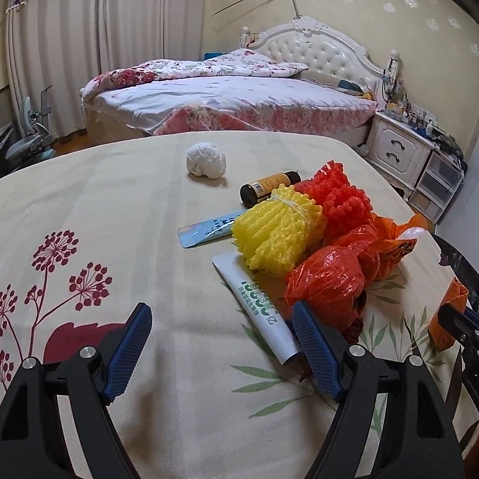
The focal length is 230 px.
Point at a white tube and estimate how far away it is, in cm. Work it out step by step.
Position in the image: (256, 303)
Edge pixels: (246, 312), (268, 297)
Apparent size = √((268 − 246)² + (312 − 297)²) = 27 px
True size ≈ 1.7 cm
Distance from the camera = focal length × true size / apparent size = 230 × 1.7 / 27 = 14.5 cm
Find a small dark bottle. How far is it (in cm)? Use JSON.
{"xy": [256, 192], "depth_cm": 20.2}
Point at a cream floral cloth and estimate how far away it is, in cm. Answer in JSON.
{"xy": [72, 240], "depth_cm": 18.4}
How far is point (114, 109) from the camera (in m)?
0.76
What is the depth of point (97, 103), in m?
1.01
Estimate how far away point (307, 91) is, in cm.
95.2
